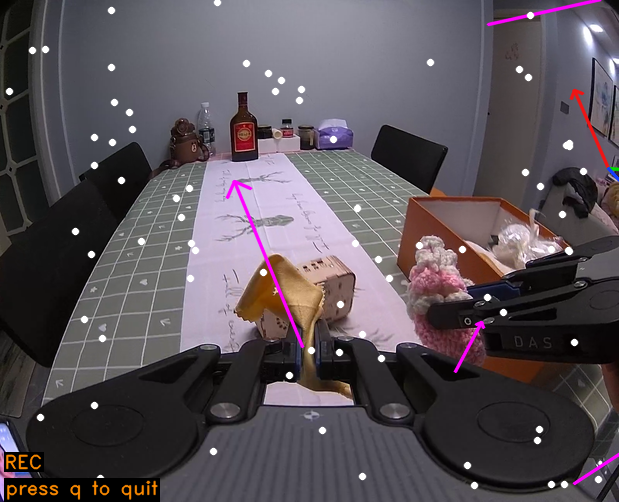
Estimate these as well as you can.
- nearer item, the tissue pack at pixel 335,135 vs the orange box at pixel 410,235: the orange box
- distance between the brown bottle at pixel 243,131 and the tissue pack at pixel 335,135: 37.9 centimetres
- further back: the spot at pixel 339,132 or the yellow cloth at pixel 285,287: the spot at pixel 339,132
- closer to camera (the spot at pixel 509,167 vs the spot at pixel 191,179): the spot at pixel 191,179
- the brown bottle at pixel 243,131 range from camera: 91.5 centimetres
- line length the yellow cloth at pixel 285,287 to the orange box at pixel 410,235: 30.7 centimetres
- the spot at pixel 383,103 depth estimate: 115.7 centimetres
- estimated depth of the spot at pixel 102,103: 80.7 centimetres
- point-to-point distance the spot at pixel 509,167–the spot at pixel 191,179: 265.0 centimetres
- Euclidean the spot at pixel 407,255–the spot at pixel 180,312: 33.6 centimetres
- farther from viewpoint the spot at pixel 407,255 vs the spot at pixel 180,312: the spot at pixel 407,255
